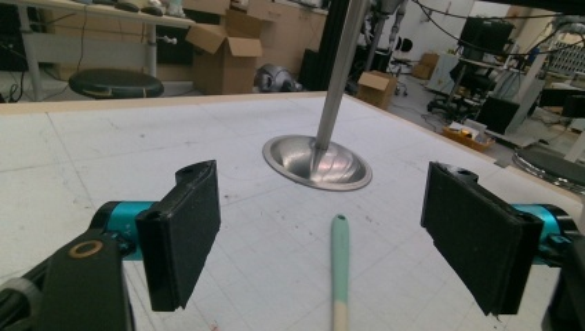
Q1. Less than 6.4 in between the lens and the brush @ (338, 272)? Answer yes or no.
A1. No

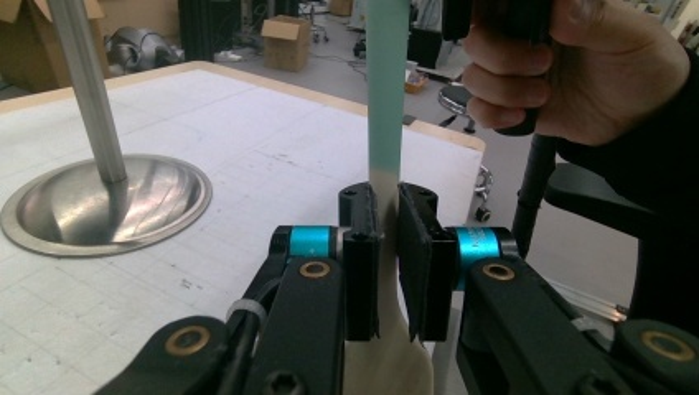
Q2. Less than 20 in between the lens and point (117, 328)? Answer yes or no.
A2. Yes

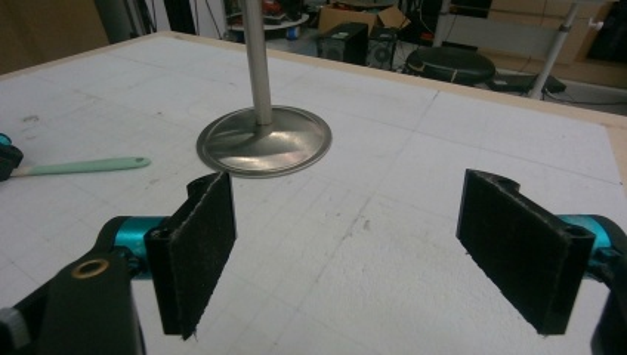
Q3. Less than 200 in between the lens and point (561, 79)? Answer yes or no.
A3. Yes

